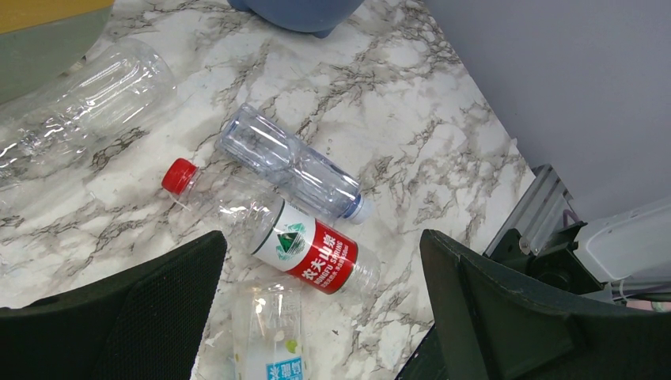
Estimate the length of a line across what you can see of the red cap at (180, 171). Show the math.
True size: about 3.1 cm
Endpoints: (168, 191), (188, 161)
Size in the image = sqrt((188 - 168)^2 + (191 - 161)^2) = 36 px
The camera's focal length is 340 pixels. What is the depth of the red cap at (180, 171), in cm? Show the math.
Distance from the camera = focal length * true size / size in the image = 340 * 3.1 / 36 = 29.3 cm
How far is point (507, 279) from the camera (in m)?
0.090
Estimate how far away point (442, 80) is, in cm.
60.7
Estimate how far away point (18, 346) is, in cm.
5.2
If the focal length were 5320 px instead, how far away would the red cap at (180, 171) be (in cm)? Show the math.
Distance from the camera = focal length * true size / size in the image = 5320 * 3.1 / 36 = 458.1 cm
